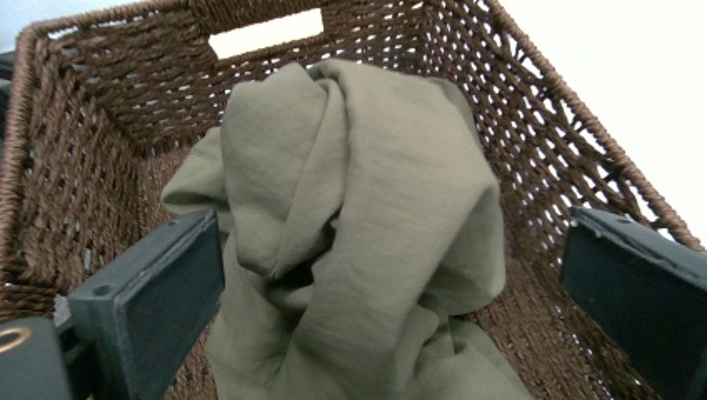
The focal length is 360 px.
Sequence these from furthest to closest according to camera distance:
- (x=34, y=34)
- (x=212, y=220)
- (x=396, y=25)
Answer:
1. (x=396, y=25)
2. (x=34, y=34)
3. (x=212, y=220)

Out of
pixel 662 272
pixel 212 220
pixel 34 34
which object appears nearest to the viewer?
pixel 662 272

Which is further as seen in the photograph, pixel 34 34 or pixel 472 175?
pixel 34 34

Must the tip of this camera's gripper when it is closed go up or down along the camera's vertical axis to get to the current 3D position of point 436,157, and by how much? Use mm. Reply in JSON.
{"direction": "up", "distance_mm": 18}

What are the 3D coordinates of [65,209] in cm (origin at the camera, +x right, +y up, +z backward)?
(-14.6, -0.5, -18.2)

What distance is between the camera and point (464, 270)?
0.128 metres

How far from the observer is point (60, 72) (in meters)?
0.215

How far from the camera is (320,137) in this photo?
8.5 centimetres

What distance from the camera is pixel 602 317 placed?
0.262 feet

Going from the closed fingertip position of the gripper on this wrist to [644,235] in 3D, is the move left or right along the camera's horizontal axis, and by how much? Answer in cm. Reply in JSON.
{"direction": "right", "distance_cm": 4.9}

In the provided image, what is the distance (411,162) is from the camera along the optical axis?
96 mm

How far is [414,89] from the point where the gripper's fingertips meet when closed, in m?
0.042

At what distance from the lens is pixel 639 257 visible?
69 millimetres

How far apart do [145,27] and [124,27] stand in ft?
0.038

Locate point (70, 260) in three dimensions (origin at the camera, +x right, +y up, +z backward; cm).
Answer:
(-13.6, -3.0, -17.3)

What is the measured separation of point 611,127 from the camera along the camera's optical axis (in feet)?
0.993

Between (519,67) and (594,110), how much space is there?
16.8cm

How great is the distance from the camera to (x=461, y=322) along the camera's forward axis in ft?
0.665

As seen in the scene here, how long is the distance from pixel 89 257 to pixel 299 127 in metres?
0.171

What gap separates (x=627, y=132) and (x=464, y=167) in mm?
289

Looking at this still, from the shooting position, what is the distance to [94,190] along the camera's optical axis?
8.30 inches

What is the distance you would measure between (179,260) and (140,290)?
0.041 ft

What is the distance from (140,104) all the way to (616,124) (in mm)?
379

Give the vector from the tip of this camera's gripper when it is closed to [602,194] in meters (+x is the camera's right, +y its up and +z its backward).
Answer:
(0.106, 0.009, -0.054)

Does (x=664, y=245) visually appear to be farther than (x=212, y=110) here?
No

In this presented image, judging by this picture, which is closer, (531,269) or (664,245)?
(664,245)

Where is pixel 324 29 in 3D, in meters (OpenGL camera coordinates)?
(-0.020, 0.124, -0.261)
